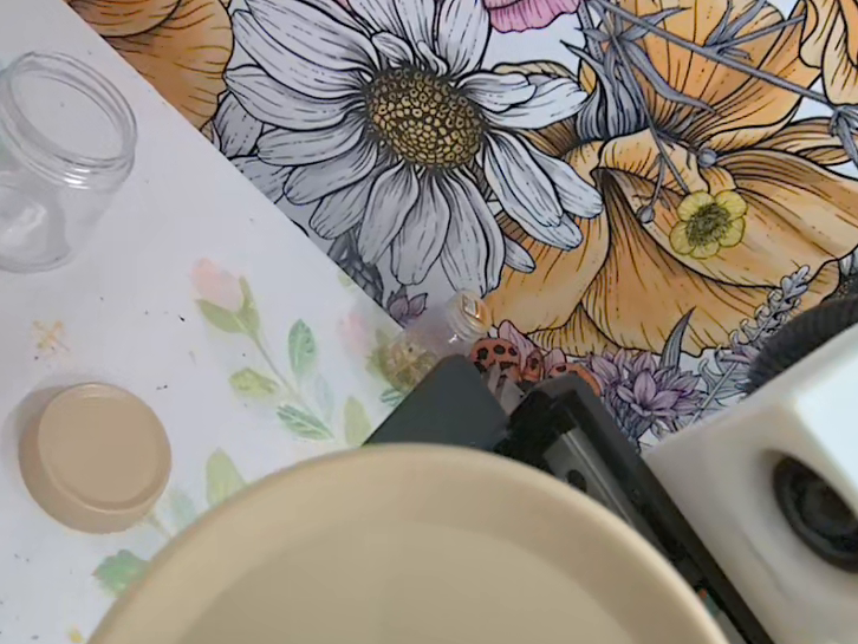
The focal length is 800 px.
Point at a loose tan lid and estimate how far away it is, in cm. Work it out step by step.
Pixel: (93, 459)
Edges: (17, 458), (171, 458)
Apparent size = 171 - 17 = 154 px
True size ≈ 8.5 cm
Depth = focal length · true size / apparent size = 800 · 8.5 / 154 = 44.2 cm
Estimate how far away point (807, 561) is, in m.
0.121
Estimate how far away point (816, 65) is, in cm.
58.6
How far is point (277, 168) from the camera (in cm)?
74.9
